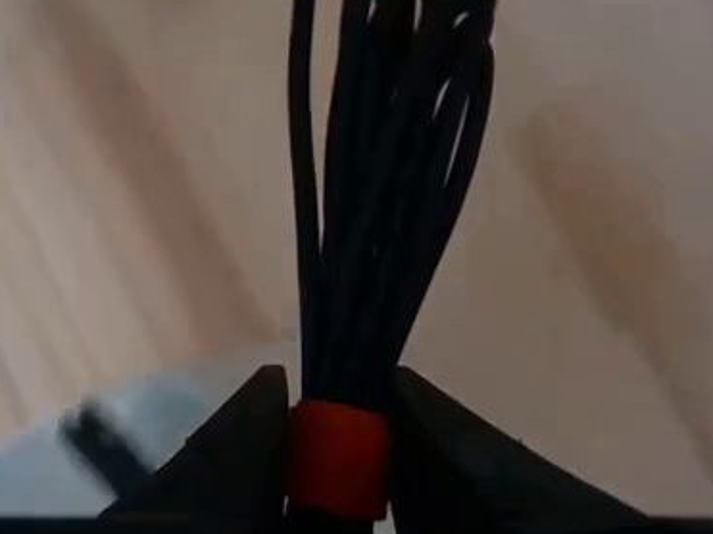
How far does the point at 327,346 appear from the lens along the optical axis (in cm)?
9.7

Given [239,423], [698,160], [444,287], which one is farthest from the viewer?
[444,287]

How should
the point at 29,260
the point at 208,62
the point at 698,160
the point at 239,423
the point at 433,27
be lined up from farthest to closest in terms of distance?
the point at 29,260
the point at 208,62
the point at 698,160
the point at 433,27
the point at 239,423

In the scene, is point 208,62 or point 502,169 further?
point 208,62

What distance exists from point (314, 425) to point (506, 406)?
13.5cm

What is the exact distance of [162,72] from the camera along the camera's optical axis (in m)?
0.242

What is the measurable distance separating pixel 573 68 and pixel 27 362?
26.0 cm

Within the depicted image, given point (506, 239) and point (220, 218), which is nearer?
point (506, 239)

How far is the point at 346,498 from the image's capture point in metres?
0.088

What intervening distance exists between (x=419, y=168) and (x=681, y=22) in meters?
0.126

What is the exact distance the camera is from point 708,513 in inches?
7.71

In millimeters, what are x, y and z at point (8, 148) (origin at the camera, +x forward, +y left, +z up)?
(272, 160, 55)

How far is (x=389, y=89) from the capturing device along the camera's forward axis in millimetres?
106

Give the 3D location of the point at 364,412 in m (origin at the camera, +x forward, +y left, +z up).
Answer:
(0.094, -0.001, -0.022)

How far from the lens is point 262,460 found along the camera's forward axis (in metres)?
0.070

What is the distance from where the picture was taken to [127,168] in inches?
9.90

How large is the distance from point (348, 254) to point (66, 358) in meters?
0.223

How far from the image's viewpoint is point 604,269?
7.82 inches

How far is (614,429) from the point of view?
202 millimetres

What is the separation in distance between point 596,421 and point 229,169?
0.154 m

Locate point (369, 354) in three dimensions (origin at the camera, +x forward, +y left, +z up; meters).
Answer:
(0.097, -0.002, -0.014)

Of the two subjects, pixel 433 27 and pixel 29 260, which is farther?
pixel 29 260

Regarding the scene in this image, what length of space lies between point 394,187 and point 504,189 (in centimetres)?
11.1
